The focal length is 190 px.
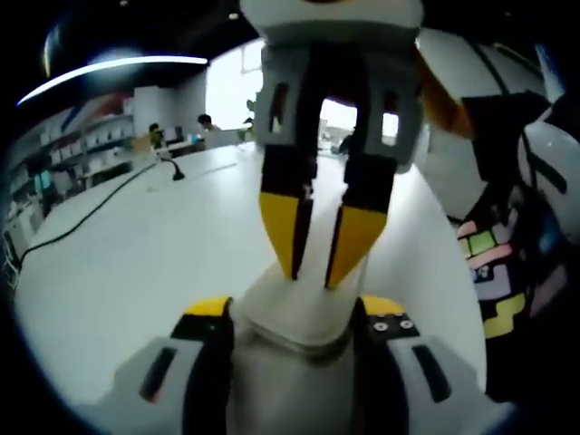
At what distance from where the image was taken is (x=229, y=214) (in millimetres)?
249

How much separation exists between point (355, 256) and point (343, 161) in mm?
612

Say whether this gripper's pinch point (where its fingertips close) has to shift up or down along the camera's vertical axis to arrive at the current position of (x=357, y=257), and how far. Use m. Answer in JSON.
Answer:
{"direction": "up", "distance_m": 0.031}

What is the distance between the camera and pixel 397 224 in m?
0.226

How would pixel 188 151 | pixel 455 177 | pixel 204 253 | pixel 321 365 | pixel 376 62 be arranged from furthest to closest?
pixel 188 151 → pixel 455 177 → pixel 204 253 → pixel 321 365 → pixel 376 62

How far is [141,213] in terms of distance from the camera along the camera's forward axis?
248 mm

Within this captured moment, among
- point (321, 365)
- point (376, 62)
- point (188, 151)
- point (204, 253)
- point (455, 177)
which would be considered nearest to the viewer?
point (376, 62)

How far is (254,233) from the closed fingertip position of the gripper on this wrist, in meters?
0.097

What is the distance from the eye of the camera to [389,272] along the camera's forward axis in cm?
14.7

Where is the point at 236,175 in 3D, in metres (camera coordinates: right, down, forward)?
(-0.148, -0.100, 0.450)

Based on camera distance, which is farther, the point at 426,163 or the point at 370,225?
the point at 426,163

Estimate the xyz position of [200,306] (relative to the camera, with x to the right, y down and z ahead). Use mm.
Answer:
(-52, 50, 86)

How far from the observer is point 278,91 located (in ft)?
0.260

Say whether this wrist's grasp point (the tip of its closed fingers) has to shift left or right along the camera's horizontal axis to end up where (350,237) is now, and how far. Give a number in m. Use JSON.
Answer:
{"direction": "right", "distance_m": 0.027}

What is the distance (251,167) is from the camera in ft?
1.761

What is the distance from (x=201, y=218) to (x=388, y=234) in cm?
23.9

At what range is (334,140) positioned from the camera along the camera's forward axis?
154.0 centimetres

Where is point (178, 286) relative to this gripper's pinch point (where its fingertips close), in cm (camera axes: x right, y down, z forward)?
(-9.3, 0.8, 0.1)

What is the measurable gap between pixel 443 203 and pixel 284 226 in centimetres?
255.5

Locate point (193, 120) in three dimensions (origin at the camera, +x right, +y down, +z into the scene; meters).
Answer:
(-2.483, -2.300, 3.716)

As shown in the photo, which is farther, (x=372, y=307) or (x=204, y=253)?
(x=204, y=253)

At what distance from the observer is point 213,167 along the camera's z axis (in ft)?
1.827

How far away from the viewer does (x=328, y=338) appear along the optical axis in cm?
8.0

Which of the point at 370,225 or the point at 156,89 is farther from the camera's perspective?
the point at 156,89

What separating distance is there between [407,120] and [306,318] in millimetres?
107

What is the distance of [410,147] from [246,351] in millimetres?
134

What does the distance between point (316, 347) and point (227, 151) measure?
40.42 inches
